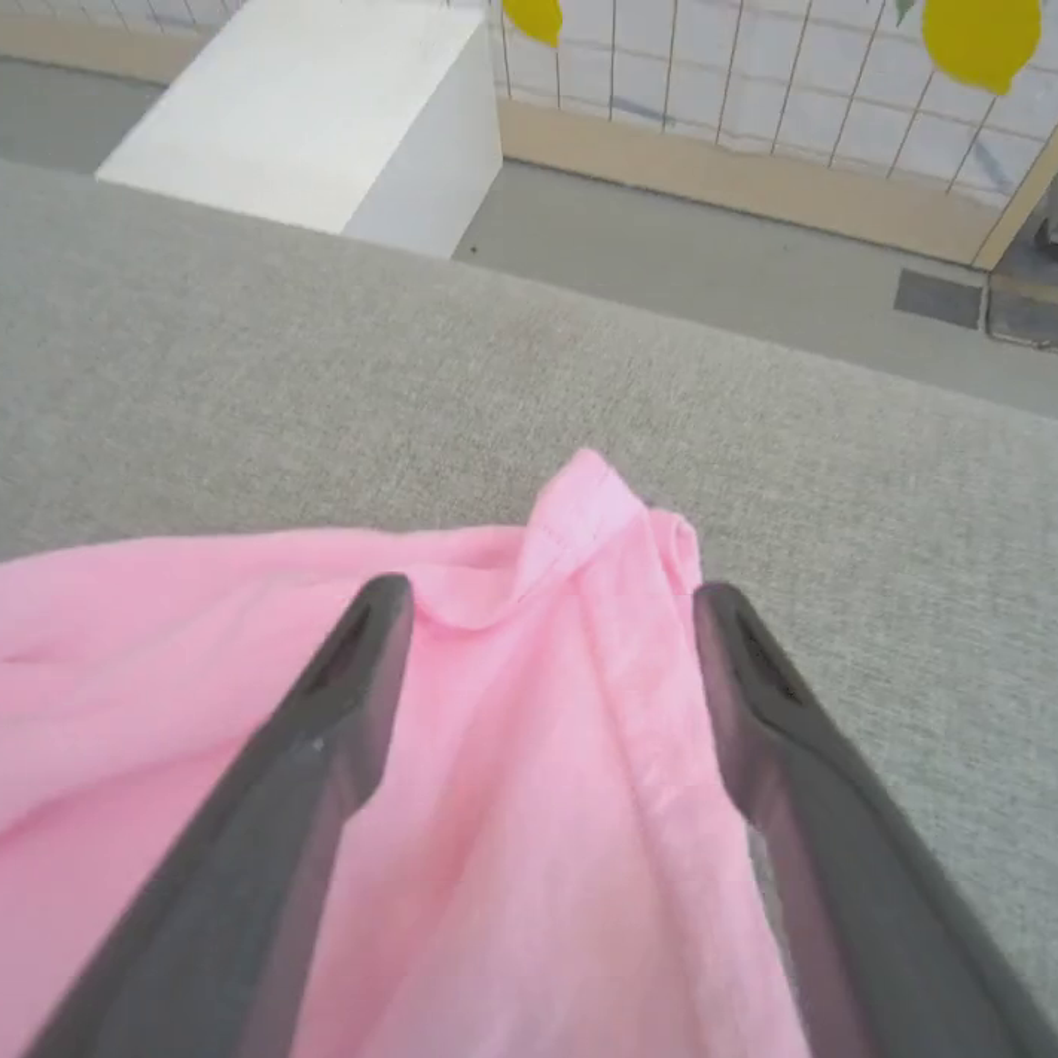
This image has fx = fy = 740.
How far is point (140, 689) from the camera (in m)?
0.138
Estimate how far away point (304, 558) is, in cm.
15.9
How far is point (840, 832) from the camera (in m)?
0.068
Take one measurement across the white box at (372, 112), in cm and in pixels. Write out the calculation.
Physical size ≈ 27.8 cm
Endpoints: (184, 71), (499, 141)
Apparent size = √((499 - 184)² + (141 - 71)²) = 323 px
